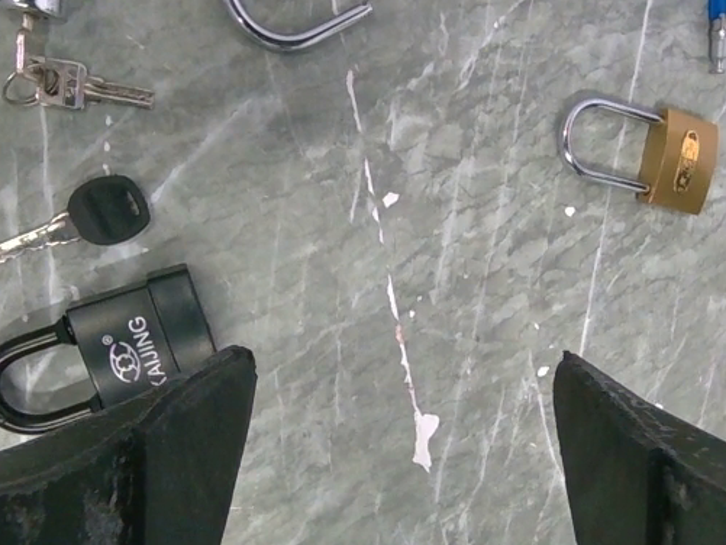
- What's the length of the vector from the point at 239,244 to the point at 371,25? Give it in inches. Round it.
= 5
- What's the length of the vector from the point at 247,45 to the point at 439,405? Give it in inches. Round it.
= 8
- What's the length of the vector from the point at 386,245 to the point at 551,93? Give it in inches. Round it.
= 5
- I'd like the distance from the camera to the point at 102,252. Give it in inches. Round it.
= 11
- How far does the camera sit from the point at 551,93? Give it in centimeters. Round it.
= 34
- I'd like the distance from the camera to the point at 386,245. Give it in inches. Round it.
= 12
